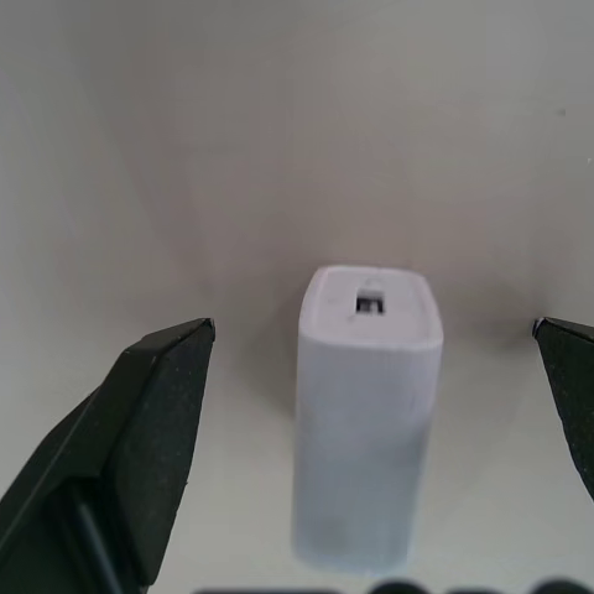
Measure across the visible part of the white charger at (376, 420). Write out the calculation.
Real span ≈ 2.3 cm
Edge pixels: (296, 412), (429, 426)
Span in pixels = √((429 − 296)² + (426 − 412)²) = 134 px
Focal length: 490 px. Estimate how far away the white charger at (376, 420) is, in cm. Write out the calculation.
Depth = focal length × real span / span in pixels = 490 × 2.3 / 134 = 8.4 cm
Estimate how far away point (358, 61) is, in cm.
8.6
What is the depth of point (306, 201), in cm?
9.8
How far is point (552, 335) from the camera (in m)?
0.09
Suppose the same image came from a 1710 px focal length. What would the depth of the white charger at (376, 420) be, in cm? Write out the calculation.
Depth = focal length × real span / span in pixels = 1710 × 2.3 / 134 = 29.4 cm
